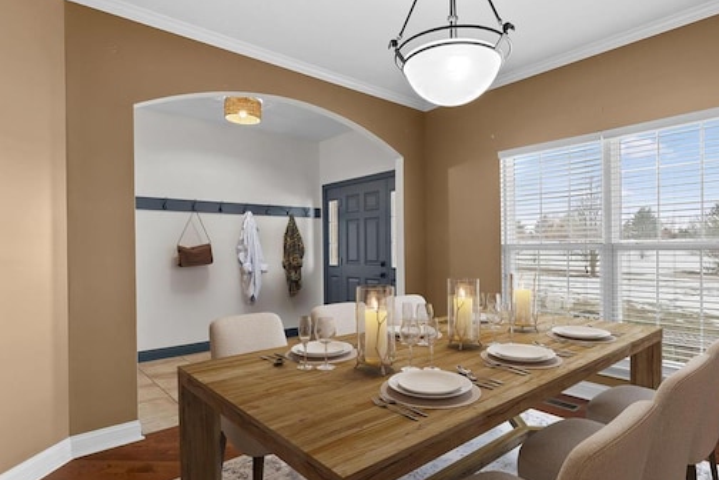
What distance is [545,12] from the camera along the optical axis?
2686 mm

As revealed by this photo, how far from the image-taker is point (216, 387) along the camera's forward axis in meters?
1.37

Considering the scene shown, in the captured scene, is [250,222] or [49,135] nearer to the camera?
[49,135]

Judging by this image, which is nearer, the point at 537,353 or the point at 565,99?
the point at 537,353

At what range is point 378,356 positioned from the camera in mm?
1467

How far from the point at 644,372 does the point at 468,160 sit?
2.38 metres

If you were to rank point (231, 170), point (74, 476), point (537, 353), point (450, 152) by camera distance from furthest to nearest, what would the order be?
point (231, 170)
point (450, 152)
point (74, 476)
point (537, 353)

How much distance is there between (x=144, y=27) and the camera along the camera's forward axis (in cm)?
284

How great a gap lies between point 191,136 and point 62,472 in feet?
11.5

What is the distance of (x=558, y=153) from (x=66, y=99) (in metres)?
3.37

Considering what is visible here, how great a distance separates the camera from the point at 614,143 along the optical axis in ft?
9.99

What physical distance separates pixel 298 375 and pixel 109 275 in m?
1.81

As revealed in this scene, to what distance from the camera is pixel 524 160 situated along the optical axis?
359 centimetres

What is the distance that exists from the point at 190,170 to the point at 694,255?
4.74 meters

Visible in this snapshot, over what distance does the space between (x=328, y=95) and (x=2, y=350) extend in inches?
109

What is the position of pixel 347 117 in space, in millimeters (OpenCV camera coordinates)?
(-97, -1082, 3836)

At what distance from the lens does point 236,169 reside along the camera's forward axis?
17.2 ft

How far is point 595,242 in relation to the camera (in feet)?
10.3

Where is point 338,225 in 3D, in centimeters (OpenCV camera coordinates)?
(-26, -20, 572)

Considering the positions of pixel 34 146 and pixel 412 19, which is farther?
pixel 412 19

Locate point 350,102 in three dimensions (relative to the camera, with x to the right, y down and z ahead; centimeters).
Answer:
(-7, -122, 384)

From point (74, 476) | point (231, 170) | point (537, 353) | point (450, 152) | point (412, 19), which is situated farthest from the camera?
point (231, 170)

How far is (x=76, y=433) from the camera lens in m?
2.55
